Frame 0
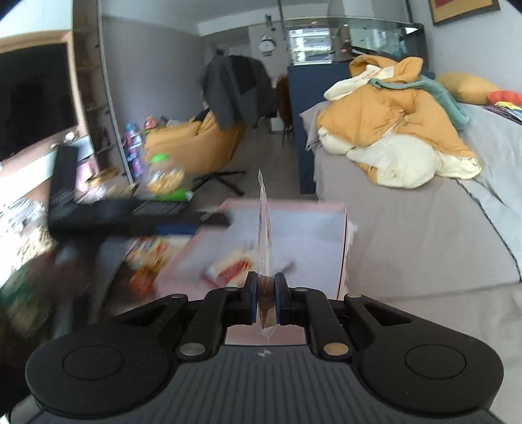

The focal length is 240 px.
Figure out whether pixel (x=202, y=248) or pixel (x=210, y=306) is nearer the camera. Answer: pixel (x=210, y=306)
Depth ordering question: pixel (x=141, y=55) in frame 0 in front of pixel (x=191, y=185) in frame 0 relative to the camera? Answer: No.
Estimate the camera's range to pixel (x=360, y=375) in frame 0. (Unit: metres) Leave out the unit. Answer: 0.05
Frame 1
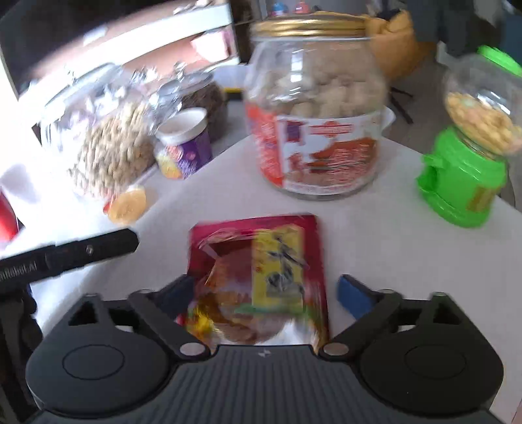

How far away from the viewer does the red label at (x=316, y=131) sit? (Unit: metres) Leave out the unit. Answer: 0.15
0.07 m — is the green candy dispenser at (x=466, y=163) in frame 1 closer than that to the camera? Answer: No.
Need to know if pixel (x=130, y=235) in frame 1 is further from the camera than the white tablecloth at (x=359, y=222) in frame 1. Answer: No.
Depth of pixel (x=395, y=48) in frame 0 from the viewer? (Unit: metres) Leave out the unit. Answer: 1.23
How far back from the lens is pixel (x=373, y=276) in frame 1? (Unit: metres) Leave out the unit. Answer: 0.15
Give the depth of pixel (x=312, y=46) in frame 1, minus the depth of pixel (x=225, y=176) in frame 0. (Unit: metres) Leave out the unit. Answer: -2.02
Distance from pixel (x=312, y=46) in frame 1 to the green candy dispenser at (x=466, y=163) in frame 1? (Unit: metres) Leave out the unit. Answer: 0.14
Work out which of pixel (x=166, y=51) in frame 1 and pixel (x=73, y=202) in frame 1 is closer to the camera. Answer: pixel (x=73, y=202) in frame 1
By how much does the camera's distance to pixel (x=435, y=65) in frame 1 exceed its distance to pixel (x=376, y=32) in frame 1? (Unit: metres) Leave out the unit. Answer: 1.15
